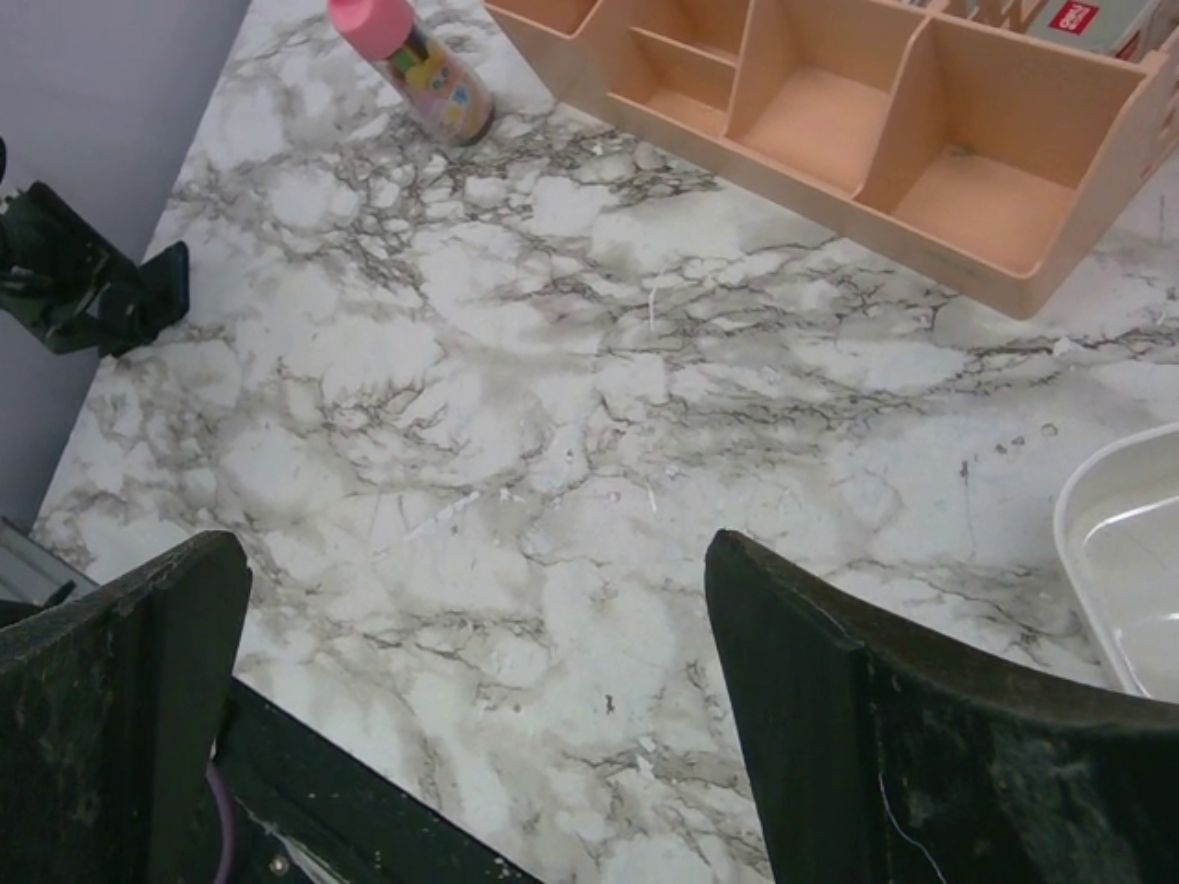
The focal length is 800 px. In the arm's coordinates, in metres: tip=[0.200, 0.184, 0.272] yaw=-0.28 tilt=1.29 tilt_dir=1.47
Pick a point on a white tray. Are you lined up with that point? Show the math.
White tray: pixel (1165, 511)
Spot straight below the gripper: (795, 665)
Offset right in the image ≈ 0.145 m
Offset up in the image ≈ 0.047 m
Image right, in the arm's axes = (cos(yaw), sin(yaw)) = (cos(-0.28), sin(-0.28)) = (0.961, -0.276)
Image up, in the arm's axes = (-sin(yaw), cos(yaw)) = (0.276, 0.961)
Move = offset right · image right + offset up · image up = 0.145 · (0.961, -0.276) + 0.047 · (0.276, 0.961) = (0.152, 0.005) m
Goal = tip + move = (0.200, 0.184) + (0.152, 0.005) = (0.352, 0.189) m
Distance to move = √(0.152² + 0.005²) = 0.152 m
Lined up (within 0.02 m)? 0.152 ≥ 0.02, so no
